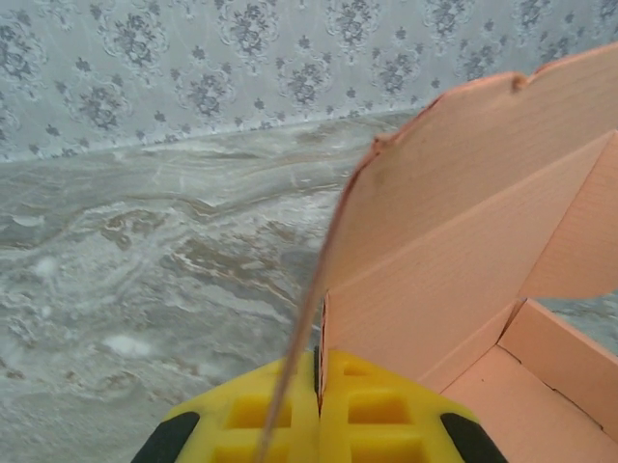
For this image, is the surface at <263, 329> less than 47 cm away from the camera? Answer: Yes
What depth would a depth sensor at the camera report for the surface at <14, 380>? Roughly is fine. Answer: It's about 22 cm away.
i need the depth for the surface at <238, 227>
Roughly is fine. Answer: The depth is 32 cm.
